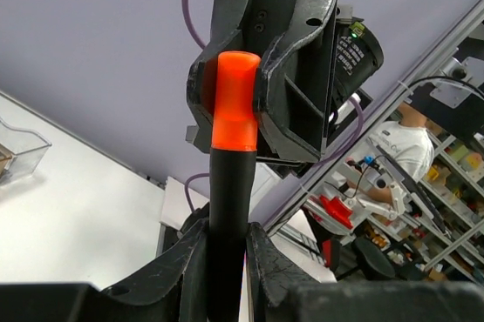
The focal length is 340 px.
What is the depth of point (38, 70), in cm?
68.8
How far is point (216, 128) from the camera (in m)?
0.117
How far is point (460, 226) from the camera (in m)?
4.776
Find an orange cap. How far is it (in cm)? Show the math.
Location: (235, 126)
Edges: (233, 150), (241, 52)
Apparent span = √((241 - 233)² + (150 - 52)²) = 98 px
True span ≈ 3.3 cm
Depth = focal length × true span / apparent span = 340 × 3.3 / 98 = 11.4 cm
